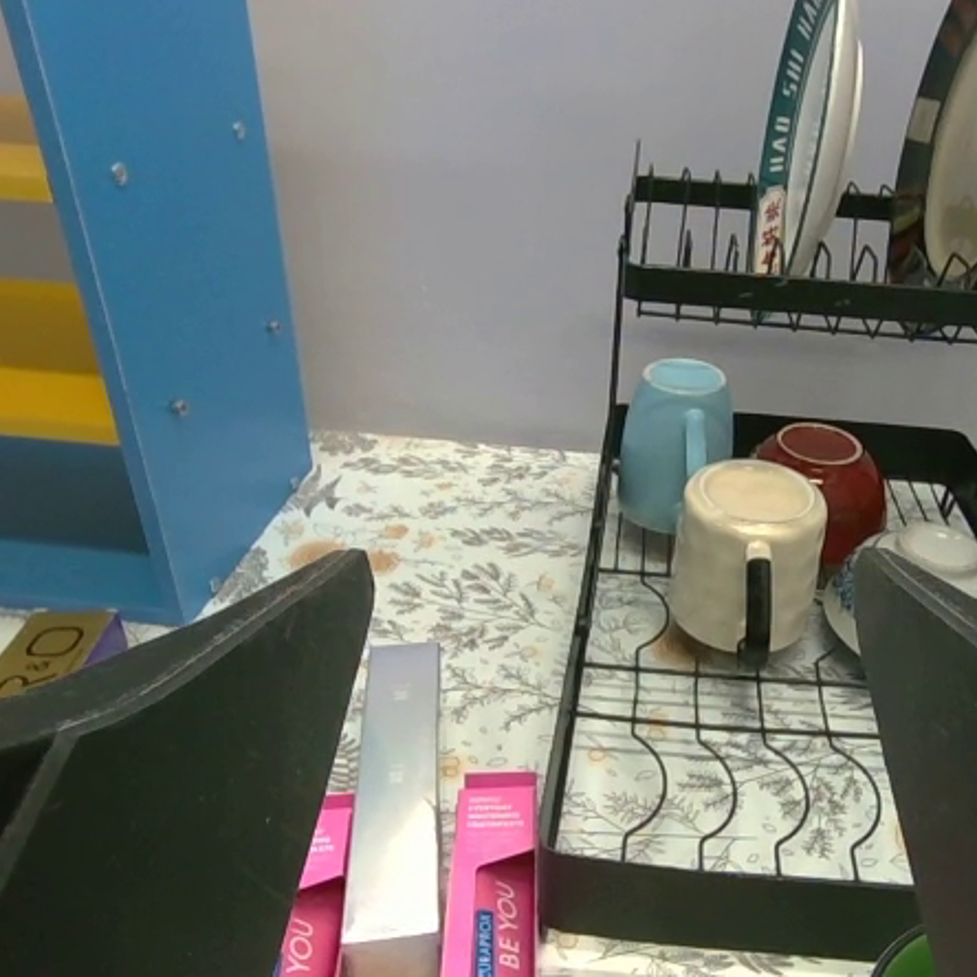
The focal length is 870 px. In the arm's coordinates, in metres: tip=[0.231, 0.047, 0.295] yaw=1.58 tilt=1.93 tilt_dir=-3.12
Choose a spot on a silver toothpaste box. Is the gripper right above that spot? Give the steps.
Silver toothpaste box: pixel (392, 857)
Going straight down, the gripper lands: below the picture
Offset right in the picture ≈ -0.084 m
Offset up in the picture ≈ 0.115 m
Picture right, in the arm's axes = (cos(yaw), sin(yaw)) = (cos(1.58), sin(1.58)) = (-0.009, 1.000)
Picture up, in the arm's axes = (-sin(yaw), cos(yaw)) = (-1.000, -0.009)
Move = offset right · picture right + offset up · picture up = -0.084 · (-0.009, 1.000) + 0.115 · (-1.000, -0.009) = (-0.114, -0.085) m
Goal = tip + move = (0.231, 0.047) + (-0.114, -0.085) = (0.117, -0.038) m
Length of the move = √((-0.114)² + (-0.085)²) = 0.142 m
Lined up (within 0.02 m)? 0.142 ≥ 0.02, so no
